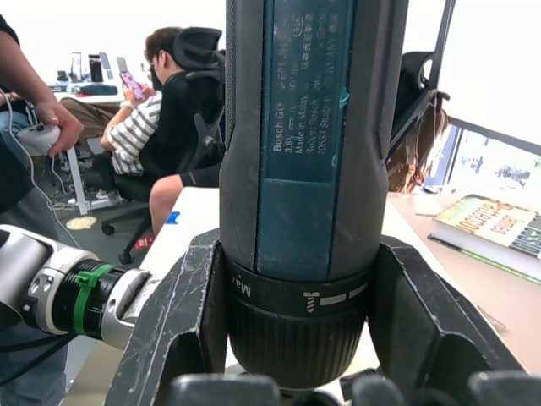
> How far into the scene is the spot at (488, 103), counting from the camera? (in centimetres) Number only.
110.3
> Range to the spot at (129, 159)? (in centimetres) Number only.
145.6
> Measure how far the spot at (329, 194) and the spot at (129, 159) are from each other. (in centimetres) Number only.
154.2
